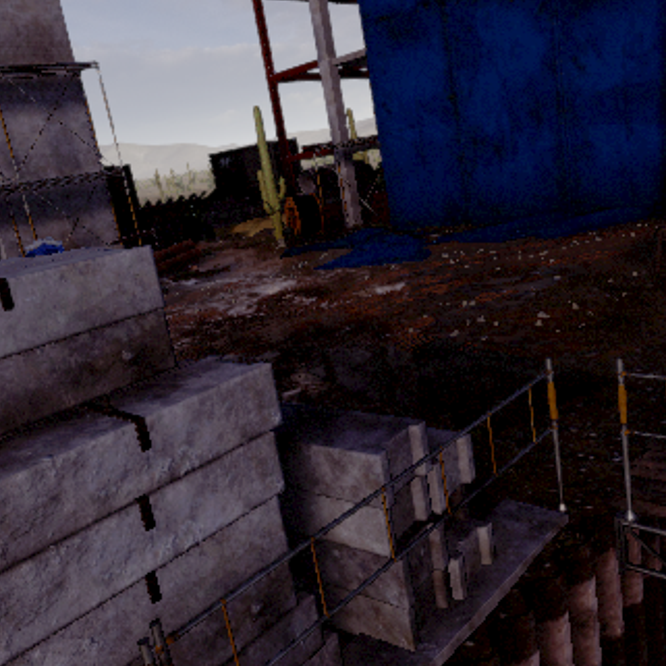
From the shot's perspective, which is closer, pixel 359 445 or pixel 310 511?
pixel 359 445

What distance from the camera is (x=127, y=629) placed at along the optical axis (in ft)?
10.6

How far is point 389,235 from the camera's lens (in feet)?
86.5

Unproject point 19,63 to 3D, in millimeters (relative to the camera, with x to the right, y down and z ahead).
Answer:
(-11613, -10008, 24666)

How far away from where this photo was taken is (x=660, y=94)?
19954 millimetres

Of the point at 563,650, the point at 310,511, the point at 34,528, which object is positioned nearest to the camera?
the point at 34,528

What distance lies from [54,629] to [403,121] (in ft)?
84.7

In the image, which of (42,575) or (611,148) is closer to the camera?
(42,575)

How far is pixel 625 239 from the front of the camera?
1766cm

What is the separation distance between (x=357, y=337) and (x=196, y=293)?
9765 millimetres

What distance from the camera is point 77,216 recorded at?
87.1ft

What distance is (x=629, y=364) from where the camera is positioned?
9051mm

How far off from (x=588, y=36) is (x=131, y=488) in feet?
73.0

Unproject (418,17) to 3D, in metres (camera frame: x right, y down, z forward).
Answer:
(3.18, -11.76, 24.71)

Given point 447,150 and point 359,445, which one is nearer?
point 359,445

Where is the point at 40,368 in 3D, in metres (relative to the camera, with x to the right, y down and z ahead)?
(-1.54, 0.18, 3.50)

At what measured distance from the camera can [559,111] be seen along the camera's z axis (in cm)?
2217

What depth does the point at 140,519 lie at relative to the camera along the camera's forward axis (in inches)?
128

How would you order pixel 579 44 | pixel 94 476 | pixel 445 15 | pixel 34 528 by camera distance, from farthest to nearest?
pixel 445 15, pixel 579 44, pixel 94 476, pixel 34 528

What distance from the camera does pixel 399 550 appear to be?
4.43 metres

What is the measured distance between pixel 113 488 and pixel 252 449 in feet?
2.69

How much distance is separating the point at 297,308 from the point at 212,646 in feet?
43.7

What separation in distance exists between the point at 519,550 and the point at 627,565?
1.15 metres
